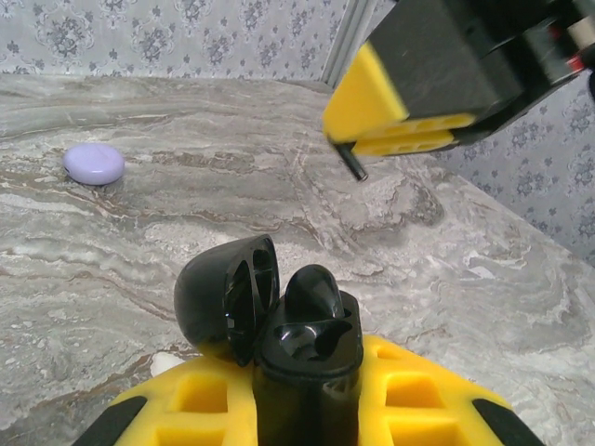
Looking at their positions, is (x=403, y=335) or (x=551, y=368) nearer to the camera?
(x=403, y=335)

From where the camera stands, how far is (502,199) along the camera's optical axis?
26.84 inches

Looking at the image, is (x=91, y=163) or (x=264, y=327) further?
(x=91, y=163)

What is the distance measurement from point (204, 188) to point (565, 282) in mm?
478

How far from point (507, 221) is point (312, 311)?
577mm

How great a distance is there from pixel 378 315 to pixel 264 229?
0.134 metres

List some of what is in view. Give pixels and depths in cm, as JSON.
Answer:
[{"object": "lilac disc", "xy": [94, 164], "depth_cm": 32.0}, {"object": "black charging case", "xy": [316, 345], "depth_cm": 7.7}]

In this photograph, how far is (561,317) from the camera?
16.31 inches

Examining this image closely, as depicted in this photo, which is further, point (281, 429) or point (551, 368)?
point (551, 368)

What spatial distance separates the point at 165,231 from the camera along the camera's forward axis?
1.029ft

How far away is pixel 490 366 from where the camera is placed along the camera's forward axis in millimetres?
320

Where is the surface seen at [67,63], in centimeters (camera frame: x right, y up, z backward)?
(-31.4, 21.4, -48.3)

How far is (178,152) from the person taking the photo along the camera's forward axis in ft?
1.349

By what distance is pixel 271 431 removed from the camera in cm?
6.4

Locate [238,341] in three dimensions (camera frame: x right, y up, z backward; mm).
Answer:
(-12, -21, -66)

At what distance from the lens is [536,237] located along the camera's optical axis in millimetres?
559

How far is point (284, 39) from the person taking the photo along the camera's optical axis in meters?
0.708

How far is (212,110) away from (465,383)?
20.35 inches
